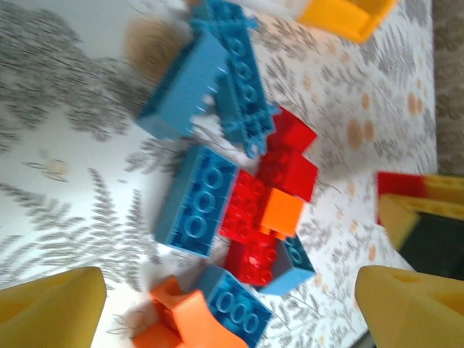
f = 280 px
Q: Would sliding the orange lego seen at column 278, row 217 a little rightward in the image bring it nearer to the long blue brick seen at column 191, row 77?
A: no
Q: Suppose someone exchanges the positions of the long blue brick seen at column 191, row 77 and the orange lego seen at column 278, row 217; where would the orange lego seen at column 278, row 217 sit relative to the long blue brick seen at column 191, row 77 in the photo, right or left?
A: left
